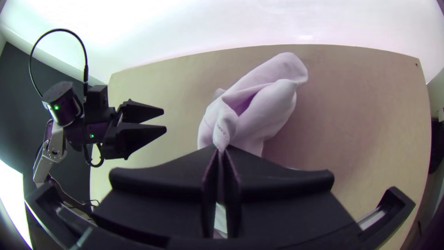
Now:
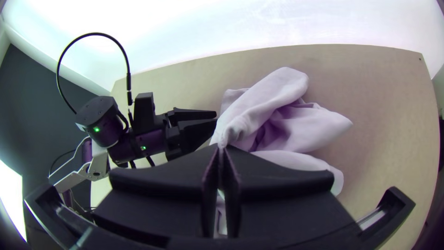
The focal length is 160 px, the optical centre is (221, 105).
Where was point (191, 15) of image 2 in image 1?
[184, 13]
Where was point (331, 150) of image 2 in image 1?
[318, 151]
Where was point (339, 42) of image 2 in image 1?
[332, 42]
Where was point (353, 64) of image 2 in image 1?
[345, 65]
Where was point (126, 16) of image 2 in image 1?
[120, 13]
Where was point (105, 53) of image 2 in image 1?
[100, 49]
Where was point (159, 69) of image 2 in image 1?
[154, 64]
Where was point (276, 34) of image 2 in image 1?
[269, 32]
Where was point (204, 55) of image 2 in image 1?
[197, 51]
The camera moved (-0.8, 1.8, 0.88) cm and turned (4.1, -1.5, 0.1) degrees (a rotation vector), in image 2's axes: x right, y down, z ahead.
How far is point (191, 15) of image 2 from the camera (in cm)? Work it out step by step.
Same point in image 1: (184, 13)
Lens distortion: too large to triangulate
Depth ≈ 30.8 cm
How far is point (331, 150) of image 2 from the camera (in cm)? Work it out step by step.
Same point in image 1: (318, 151)
Lens distortion: too large to triangulate
Depth ≈ 18.7 cm
